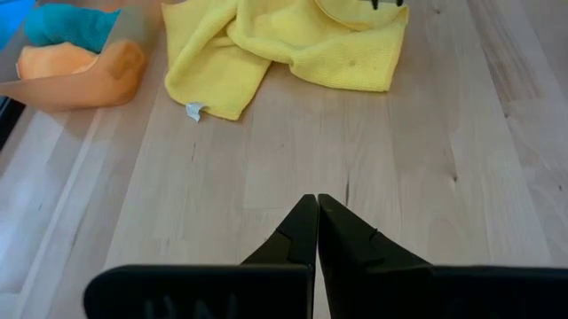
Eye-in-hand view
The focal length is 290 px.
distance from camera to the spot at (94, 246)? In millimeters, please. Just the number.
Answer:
297
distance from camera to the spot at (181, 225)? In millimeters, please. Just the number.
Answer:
282
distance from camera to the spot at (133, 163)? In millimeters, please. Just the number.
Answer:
333
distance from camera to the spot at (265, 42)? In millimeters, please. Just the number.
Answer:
316
